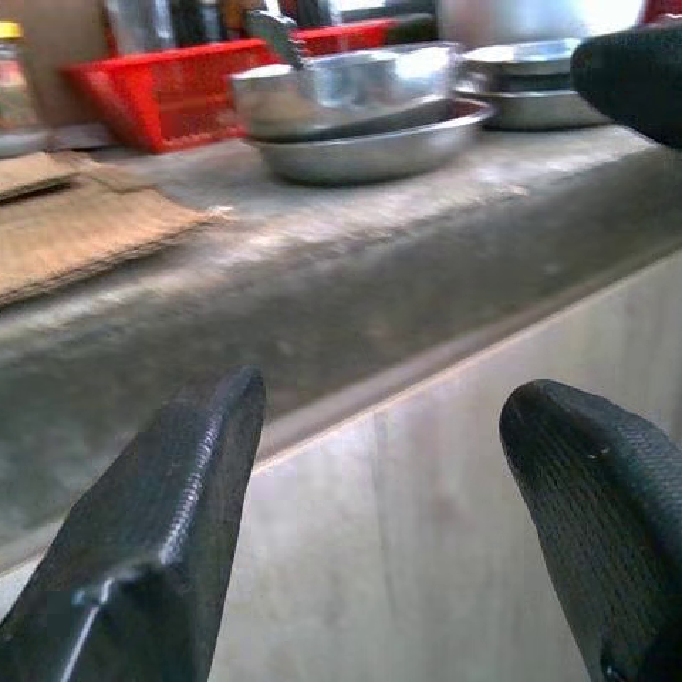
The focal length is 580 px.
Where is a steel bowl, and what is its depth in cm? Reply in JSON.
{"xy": [350, 93], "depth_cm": 32.5}
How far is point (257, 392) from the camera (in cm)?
9.8
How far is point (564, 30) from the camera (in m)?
0.56
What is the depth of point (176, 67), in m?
0.51
